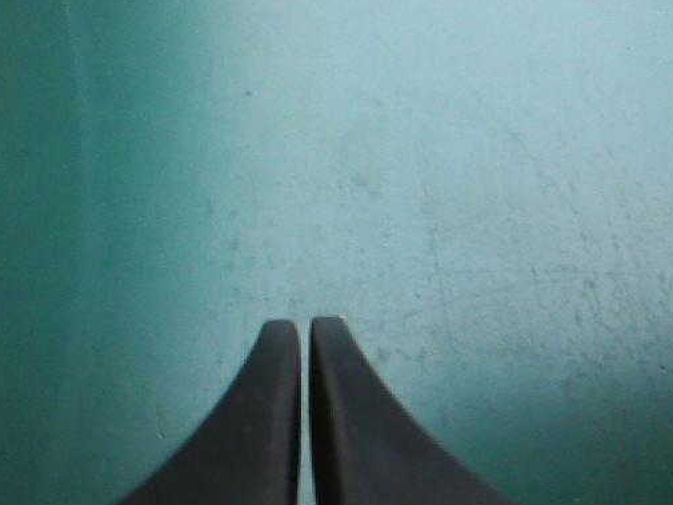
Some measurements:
The spot at pixel (188, 201) further away than the spot at pixel (468, 97)?
(A) Yes (B) No
(B) No
distance from camera to the spot at pixel (176, 336)?
(A) 10.6 inches (B) 1.4 inches (C) 5.4 inches (D) 2.8 inches
(A) 10.6 inches
How far into the scene is the spot at pixel (435, 189), counting from the camera?
(A) 7.3 inches (B) 4.2 inches (C) 12.8 inches
(C) 12.8 inches
